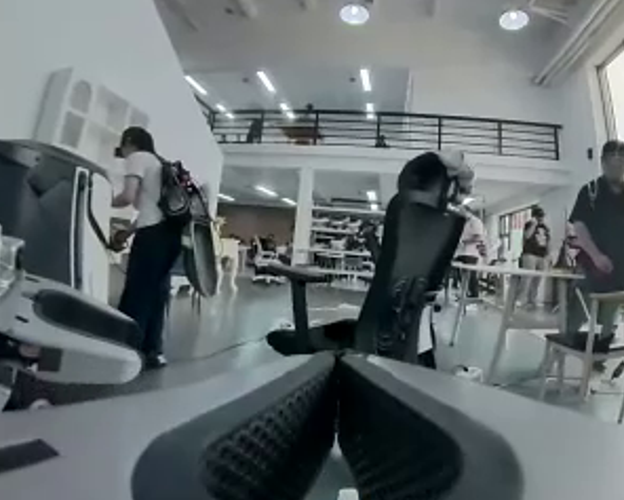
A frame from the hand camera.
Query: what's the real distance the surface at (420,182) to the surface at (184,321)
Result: 8.8 feet
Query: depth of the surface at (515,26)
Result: 13.0 feet
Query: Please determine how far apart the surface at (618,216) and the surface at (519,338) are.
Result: 6.4 feet
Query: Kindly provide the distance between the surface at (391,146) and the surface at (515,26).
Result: 10.8 feet
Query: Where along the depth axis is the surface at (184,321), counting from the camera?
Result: 9.7 feet
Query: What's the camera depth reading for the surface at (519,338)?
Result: 9.5 feet
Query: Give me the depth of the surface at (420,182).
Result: 3.1 feet
